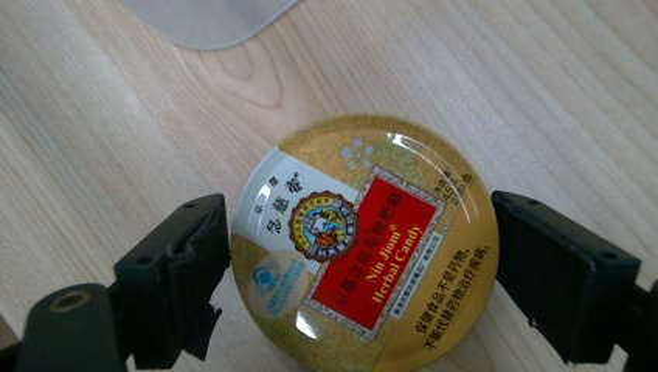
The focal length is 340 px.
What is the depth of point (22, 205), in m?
0.11
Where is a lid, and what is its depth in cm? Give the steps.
Location: (363, 253)
Opposite edges: (232, 242), (497, 242)
Span in pixels = 497 − 232 = 265 px
Physical span ≈ 6.5 cm
Depth = focal length × physical span / span in pixels = 340 × 6.5 / 265 = 8.3 cm
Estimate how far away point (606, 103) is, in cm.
10.7
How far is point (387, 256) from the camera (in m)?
0.09
